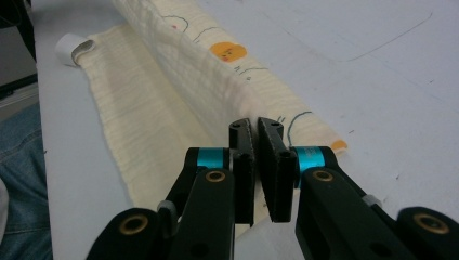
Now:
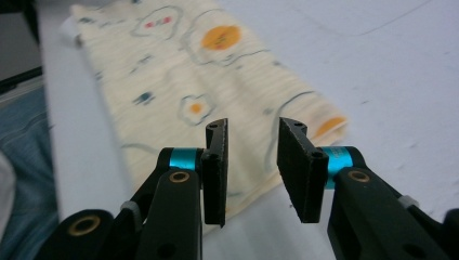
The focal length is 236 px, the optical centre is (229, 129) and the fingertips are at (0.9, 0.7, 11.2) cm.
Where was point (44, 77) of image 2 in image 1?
[41, 98]
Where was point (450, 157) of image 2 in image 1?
[434, 190]
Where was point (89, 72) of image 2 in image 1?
[87, 92]
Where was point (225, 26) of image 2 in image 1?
[231, 43]
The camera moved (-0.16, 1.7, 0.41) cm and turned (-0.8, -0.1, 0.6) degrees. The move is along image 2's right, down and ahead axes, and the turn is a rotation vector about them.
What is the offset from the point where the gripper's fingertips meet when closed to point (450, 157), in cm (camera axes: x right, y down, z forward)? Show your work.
Same point in image 1: (434, 190)
Lens distortion: small
With the camera's turn undone = (434, 190) rotated by (0.8, 0.1, -0.6) degrees = (435, 184)
Disparity in y = 184 - 157 = 27 px
Pixels from centre = 184 - 129 = 55 px
Depth = (focal length · move down - pixels from centre · move ahead) / disparity = (236 · 1.7 - 55 · 0.41) / 27 = (401.2 - 22.55) / 27 = 378.65 / 27 = 14.0 cm
Right of the camera ≈ 13.3 cm
Down from the camera ≈ 1.7 cm
Offset = (right, down, depth) - fingertips = (13.3, 1.7, 14.0) - (0.9, 0.7, 11.2) = (12.4, 1.0, 2.8) cm
Is that point where the fingertips would close? no
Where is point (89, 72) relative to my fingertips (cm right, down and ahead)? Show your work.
Same point in image 1: (87, 92)
Lens distortion: small
With the camera's turn undone = (87, 92) rotated by (0.8, 0.1, -0.6) degrees = (87, 90)
Disparity in y = 90 - 72 = 18 px
Pixels from centre = 90 - 129 = -39 px
Depth = (focal length · move down - pixels from centre · move ahead) / disparity = (236 · 1.7 - (-39) · 0.41) / 18 = (401.2 - (-15.99)) / 18 = 417.19 / 18 = 23.2 cm
Right of the camera ≈ -13.9 cm
Down from the camera ≈ -5.7 cm
Offset = (right, down, depth) - fingertips = (-13.9, -5.7, 23.2) - (0.9, 0.7, 11.2) = (-14.8, -6.4, 12.0) cm
Is that point where the fingertips would close? no
